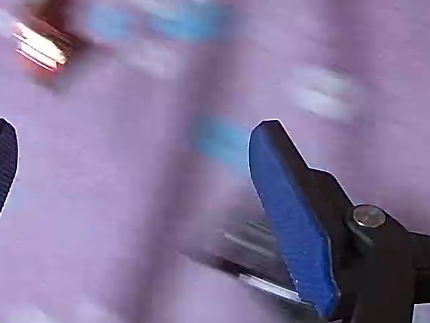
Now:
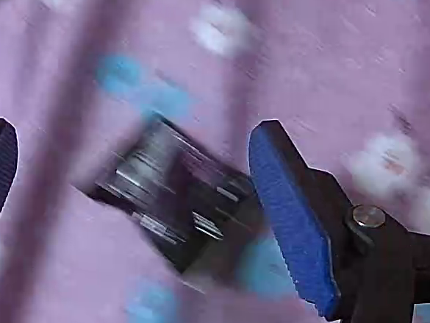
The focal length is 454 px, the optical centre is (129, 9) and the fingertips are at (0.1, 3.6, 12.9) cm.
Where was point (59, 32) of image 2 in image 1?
[158, 98]
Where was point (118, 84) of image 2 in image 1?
[224, 151]
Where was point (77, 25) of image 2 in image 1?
[176, 91]
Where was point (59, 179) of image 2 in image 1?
[167, 247]
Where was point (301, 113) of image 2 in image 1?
[401, 168]
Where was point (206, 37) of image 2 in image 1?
[309, 100]
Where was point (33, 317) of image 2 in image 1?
out of view
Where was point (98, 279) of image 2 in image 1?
out of view
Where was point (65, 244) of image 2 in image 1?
[179, 312]
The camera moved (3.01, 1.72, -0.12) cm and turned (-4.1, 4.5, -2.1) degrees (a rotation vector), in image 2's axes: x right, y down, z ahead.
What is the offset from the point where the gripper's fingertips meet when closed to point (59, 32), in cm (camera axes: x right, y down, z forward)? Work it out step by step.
In image 1: (158, 98)
Lens distortion: small
With the camera's turn undone = (158, 98) rotated by (4.1, -4.5, 2.1) degrees = (120, 65)
Disparity in x = 120 − 59 = 61 px
Pixels from centre = 120 − 129 = -9 px
Depth = (focal length × move right − pixels from centre × move ahead) / disparity = (454 × 3.01 − (-9) × (-0.12)) / 61 = (1366.54 − 1.08) / 61 = 1365.46 / 61 = 22.4 cm
Right of the camera = (x − centre x) × depth / focal length = (59 − 129) × 22.4 / 454 = -3.5 cm
Down from the camera = (y − centre y) × depth / focal length = (32 − 9) × 22.4 / 454 = 1.1 cm
From the fingertips = (right, down, depth) − fingertips = (-3.5, 1.1, 22.4) − (0.1, 3.6, 12.9) = (-3.6, -2.5, 9.5) cm
Is that point where the fingertips would close? no
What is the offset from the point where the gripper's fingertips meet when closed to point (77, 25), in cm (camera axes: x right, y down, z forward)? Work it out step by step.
In image 1: (176, 91)
Lens distortion: small
With the camera's turn undone = (176, 91) rotated by (4.1, -4.5, 2.1) degrees = (137, 58)
Disparity in x = 137 − 77 = 60 px
Pixels from centre = 137 − 129 = 8 px
Depth = (focal length × move right − pixels from centre × move ahead) / disparity = (454 × 3.01 − 8 × (-0.12)) / 60 = (1366.54 − (-0.96)) / 60 = 1367.5 / 60 = 22.8 cm
Right of the camera = (x − centre x) × depth / focal length = (77 − 129) × 22.8 / 454 = -2.6 cm
Down from the camera = (y − centre y) × depth / focal length = (25 − 9) × 22.8 / 454 = 0.8 cm
From the fingertips = (right, down, depth) − fingertips = (-2.6, 0.8, 22.8) − (0.1, 3.6, 12.9) = (-2.7, -2.8, 9.9) cm
Is that point where the fingertips would close? no
